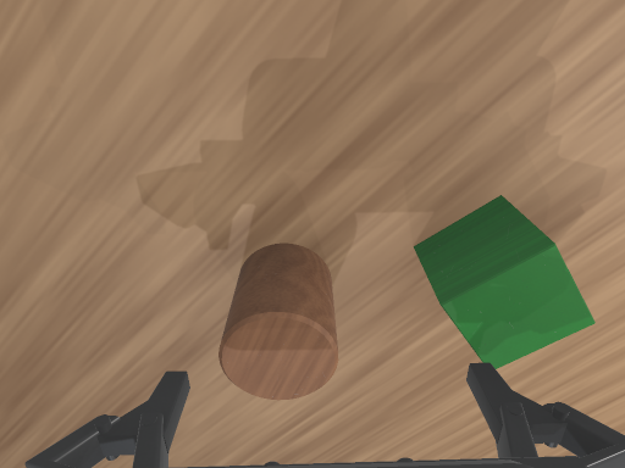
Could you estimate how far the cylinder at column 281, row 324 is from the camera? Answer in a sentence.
I'd say 0.141 m.
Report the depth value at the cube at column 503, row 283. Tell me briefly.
Around 0.143 m.
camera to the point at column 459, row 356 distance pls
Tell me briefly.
Maybe 0.220 m.
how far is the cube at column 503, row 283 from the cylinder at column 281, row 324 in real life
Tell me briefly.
Roughly 0.081 m in a straight line.
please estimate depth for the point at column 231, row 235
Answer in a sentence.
It's 0.183 m away.
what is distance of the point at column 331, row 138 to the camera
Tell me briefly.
Close to 0.162 m.
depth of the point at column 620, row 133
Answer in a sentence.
Its depth is about 0.162 m.
